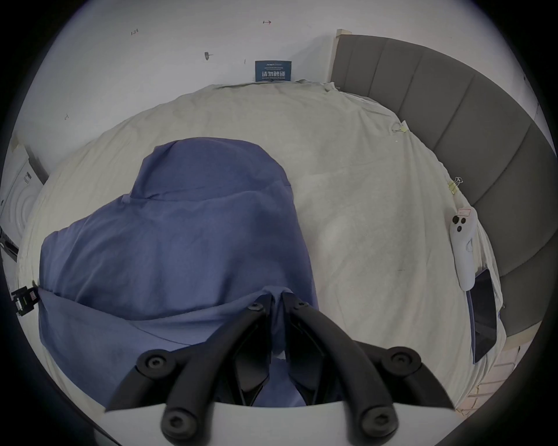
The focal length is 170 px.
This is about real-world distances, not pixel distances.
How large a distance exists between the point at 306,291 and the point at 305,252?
34 millimetres

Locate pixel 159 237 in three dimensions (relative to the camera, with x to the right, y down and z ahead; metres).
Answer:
(-0.129, 0.015, 0.147)

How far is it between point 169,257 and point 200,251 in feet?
0.12

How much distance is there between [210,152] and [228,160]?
2.6 centimetres

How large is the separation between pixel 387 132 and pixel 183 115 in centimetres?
52.0

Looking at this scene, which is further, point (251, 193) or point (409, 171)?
point (409, 171)

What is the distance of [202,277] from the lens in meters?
0.13

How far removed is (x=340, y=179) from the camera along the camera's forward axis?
0.20 metres

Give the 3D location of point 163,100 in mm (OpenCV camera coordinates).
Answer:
(-576, -610, 534)

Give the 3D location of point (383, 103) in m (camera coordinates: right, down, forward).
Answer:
(0.316, -0.366, 0.347)

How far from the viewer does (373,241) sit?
6.45 inches

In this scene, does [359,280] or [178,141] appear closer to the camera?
[359,280]

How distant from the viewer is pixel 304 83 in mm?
561

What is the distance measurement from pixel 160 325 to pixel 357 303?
188 millimetres

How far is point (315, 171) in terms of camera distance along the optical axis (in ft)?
0.69

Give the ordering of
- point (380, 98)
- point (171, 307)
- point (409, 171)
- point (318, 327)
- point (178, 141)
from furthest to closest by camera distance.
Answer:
point (380, 98) → point (409, 171) → point (178, 141) → point (171, 307) → point (318, 327)

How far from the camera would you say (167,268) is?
13.6 cm

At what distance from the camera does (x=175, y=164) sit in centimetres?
16.5

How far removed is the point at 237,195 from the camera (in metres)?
0.17

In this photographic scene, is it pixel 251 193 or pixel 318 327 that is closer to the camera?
pixel 318 327

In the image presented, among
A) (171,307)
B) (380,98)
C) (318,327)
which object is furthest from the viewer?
(380,98)

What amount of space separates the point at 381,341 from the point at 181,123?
1.729 feet

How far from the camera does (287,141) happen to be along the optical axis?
0.25m
